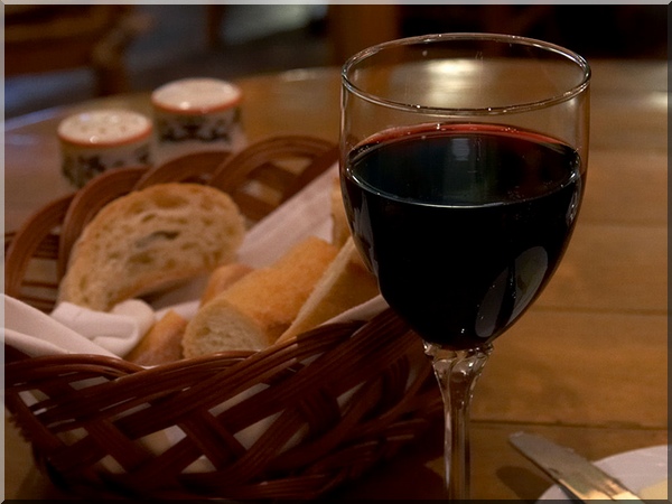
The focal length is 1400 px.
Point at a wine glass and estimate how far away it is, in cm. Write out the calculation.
Pixel: (462, 192)
Edges: (451, 497), (468, 34)
Size in the image = sqrt((468 - 451)**2 + (497 - 34)**2) = 463 px
Physical size ~ 14.5 cm
Depth = focal length * physical size / size in the image = 1400 * 14.5 / 463 = 43.8 cm
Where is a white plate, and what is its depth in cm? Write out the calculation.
Pixel: (628, 470)
Edges: (539, 497), (666, 459)
Size in the image = sqrt((666 - 539)**2 + (497 - 459)**2) = 133 px
Physical size ~ 4.7 cm
Depth = focal length * physical size / size in the image = 1400 * 4.7 / 133 = 49.5 cm
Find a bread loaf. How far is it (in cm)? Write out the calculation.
Pixel: (150, 243)
Edges: (61, 283), (235, 207)
Size in the image = sqrt((235 - 61)**2 + (283 - 207)**2) = 190 px
Physical size ~ 8.5 cm
Depth = focal length * physical size / size in the image = 1400 * 8.5 / 190 = 62.6 cm
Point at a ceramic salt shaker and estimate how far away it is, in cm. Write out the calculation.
Pixel: (103, 142)
Edges: (61, 152), (152, 130)
Size in the image = sqrt((152 - 61)**2 + (152 - 130)**2) = 94 px
Physical size ~ 4.7 cm
Depth = focal length * physical size / size in the image = 1400 * 4.7 / 94 = 70.0 cm
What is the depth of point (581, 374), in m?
0.564
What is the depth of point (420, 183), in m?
0.434
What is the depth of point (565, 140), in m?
0.437
